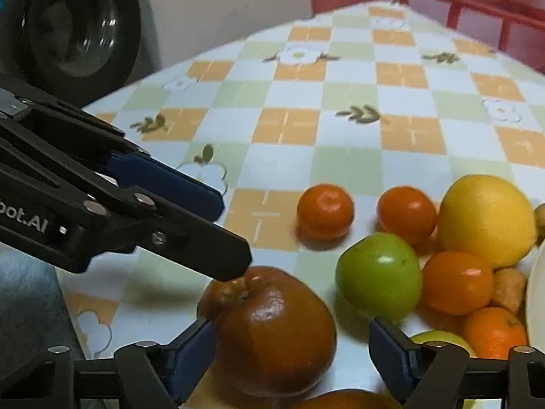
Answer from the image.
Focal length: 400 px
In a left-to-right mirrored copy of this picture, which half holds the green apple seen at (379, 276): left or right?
left

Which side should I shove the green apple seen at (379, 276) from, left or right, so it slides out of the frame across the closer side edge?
left

